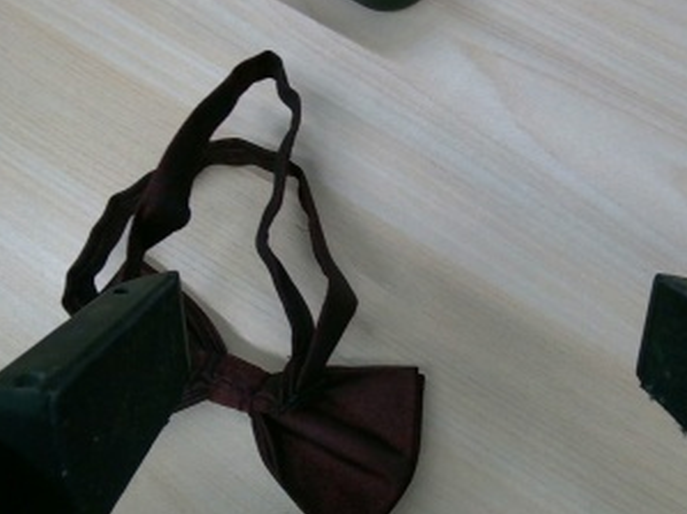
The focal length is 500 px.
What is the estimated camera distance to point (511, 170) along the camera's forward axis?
17.5cm

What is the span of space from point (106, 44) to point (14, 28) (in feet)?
0.130

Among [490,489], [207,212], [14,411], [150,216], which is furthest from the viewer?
[207,212]

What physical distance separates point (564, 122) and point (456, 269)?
0.065 metres

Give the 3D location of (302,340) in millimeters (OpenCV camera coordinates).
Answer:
(-14, 29, 174)

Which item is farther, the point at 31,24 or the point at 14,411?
the point at 31,24

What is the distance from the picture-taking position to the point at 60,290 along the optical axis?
193 millimetres

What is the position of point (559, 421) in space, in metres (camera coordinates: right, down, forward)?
(0.074, 0.056, 0.165)

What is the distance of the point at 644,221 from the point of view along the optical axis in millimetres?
167

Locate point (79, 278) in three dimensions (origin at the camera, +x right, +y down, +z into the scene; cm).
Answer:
(-9.8, 0.8, 19.0)

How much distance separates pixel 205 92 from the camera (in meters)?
0.192

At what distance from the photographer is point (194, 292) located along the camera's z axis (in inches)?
7.34

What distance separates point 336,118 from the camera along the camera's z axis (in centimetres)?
18.5

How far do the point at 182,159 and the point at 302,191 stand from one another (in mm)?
49

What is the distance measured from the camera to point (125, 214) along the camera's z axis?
19.0 centimetres

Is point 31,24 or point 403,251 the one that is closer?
point 403,251

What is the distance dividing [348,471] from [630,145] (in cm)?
15.0

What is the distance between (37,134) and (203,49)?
0.073 metres

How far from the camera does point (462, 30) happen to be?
181mm

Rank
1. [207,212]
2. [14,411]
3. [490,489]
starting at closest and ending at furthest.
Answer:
[14,411] → [490,489] → [207,212]

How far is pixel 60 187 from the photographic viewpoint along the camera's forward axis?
0.196m

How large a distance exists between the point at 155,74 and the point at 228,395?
12.5cm
